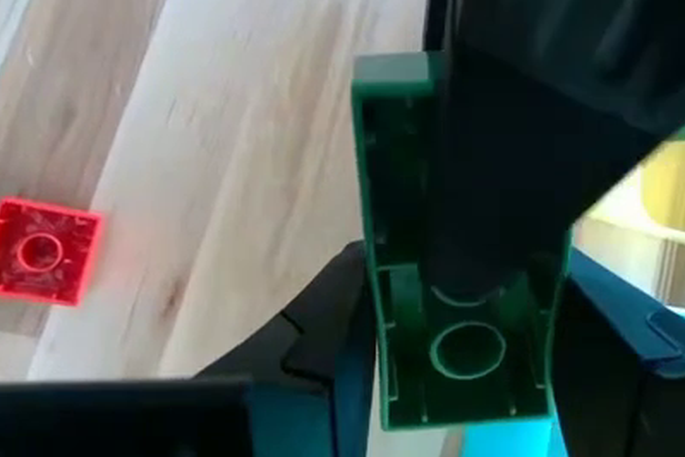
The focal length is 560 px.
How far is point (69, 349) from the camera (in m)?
0.21
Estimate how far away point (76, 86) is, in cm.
21.6
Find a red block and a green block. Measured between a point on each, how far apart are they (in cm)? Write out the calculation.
Red block: pixel (43, 236), depth ≈ 19.1 cm
Green block: pixel (464, 366), depth ≈ 9.6 cm
Offset across the image ≈ 13.5 cm
Depth offset = 19.1 − 9.6 = 9.5 cm
Distance = √(offset across the image² + depth offset²) = √(13.5² + 9.5²) = 16.5 cm
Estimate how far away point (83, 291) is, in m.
0.21
